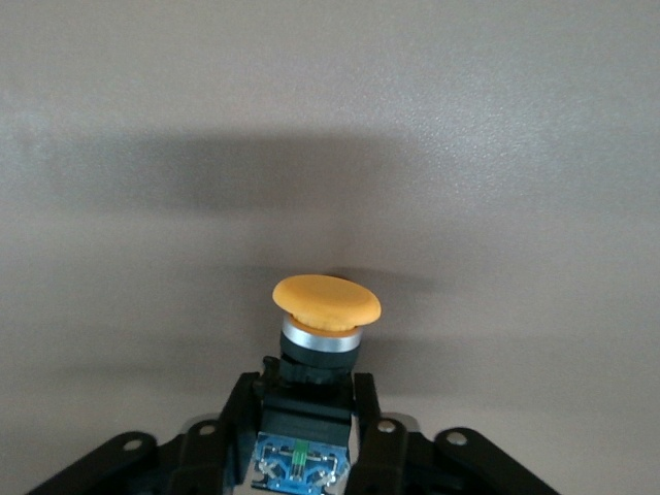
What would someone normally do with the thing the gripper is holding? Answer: Press it to switch something
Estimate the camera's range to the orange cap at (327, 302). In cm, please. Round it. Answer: Its depth is about 14 cm.
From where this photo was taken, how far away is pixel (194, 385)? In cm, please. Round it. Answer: It's about 18 cm away.
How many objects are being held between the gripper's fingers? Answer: One
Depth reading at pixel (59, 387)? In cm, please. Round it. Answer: Roughly 19 cm from the viewpoint.
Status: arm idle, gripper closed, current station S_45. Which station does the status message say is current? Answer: S_45
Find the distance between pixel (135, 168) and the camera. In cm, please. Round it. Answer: About 16 cm from the camera.
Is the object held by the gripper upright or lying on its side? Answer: It is being held upright, with its rounded top facing up.
